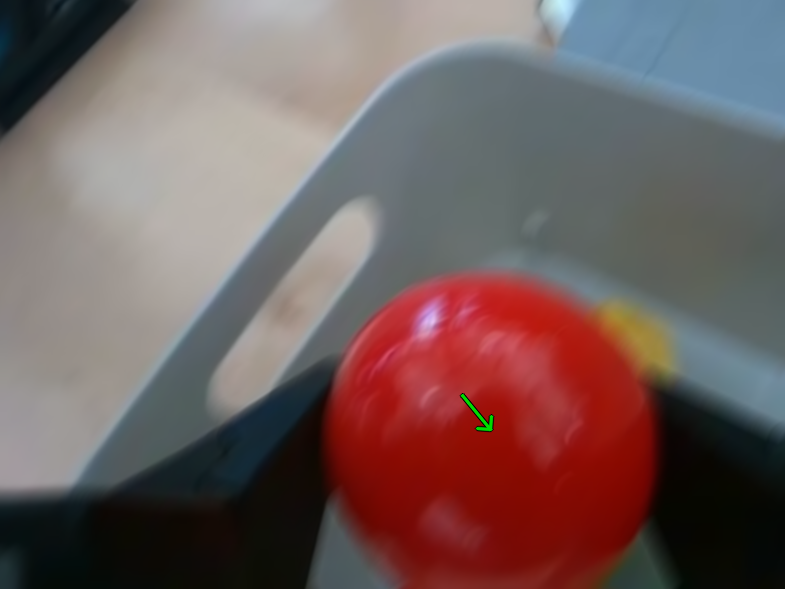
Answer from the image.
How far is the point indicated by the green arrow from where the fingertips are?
around 0.040 m
